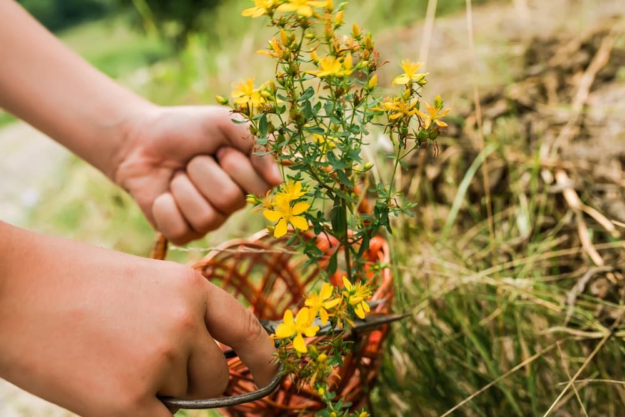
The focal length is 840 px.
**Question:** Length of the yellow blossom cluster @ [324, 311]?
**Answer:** Approximately 2.4 in.

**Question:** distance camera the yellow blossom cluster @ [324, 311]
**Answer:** Approximately 18.1 in.

